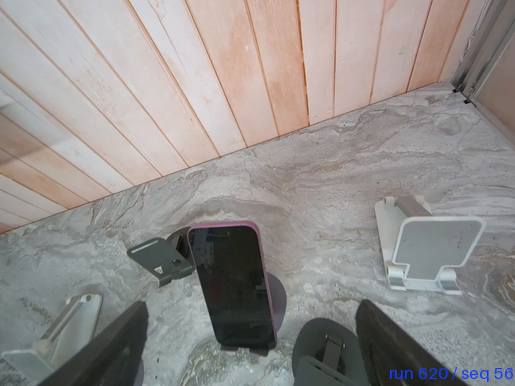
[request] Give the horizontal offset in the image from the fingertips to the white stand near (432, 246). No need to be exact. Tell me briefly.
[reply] About 186 mm right, I think.
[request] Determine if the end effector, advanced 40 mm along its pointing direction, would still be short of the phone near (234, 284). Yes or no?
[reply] yes
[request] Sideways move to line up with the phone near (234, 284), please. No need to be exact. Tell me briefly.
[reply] Should be 14 mm left.
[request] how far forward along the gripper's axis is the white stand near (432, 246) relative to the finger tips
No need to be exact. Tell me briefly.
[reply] Still 106 mm.
